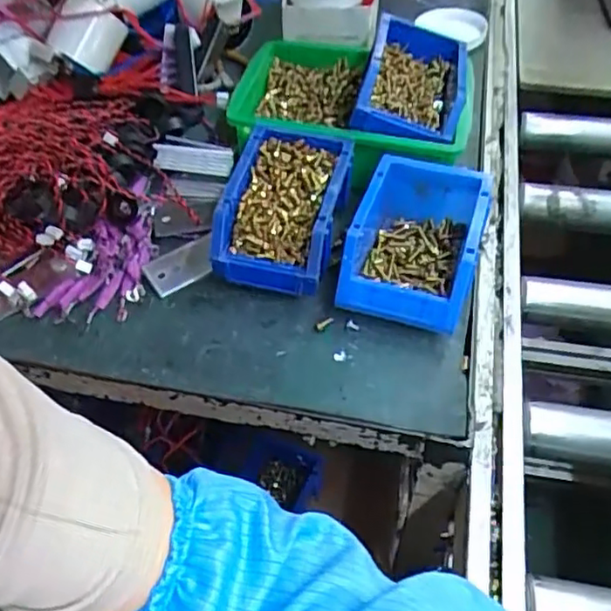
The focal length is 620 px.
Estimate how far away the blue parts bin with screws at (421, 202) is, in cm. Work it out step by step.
Endpoints: (431, 162), (394, 321)
Real span ≈ 15.3 cm
Span in the image = √((431 - 394)² + (321 - 162)²) = 163 px
Distance = focal length × real span / span in the image = 620 × 15.3 / 163 = 58.2 cm
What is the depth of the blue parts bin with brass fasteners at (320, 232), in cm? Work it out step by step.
Endpoints: (297, 132), (257, 289)
Real span ≈ 15.8 cm
Span in the image = √((297 - 257)² + (289 - 132)²) = 162 px
Distance = focal length × real span / span in the image = 620 × 15.8 / 162 = 60.5 cm
